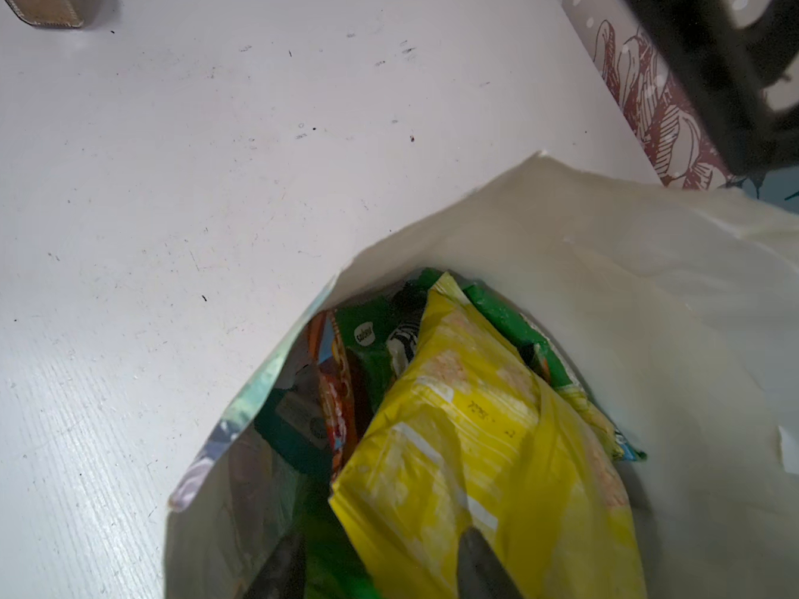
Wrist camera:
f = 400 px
Input: How much does the wrist need to advance for the fingertips to be even with the yellow packet at (477, 451) in centimeters?
Output: Only counting the approach direction, the yellow packet at (477, 451) is forward of the fingertip plane by 4.1 centimetres.
Input: Relative to where the hand is now, is the yellow packet at (477, 451) left or right?
Output: In this image, the yellow packet at (477, 451) sits on the gripper's right.
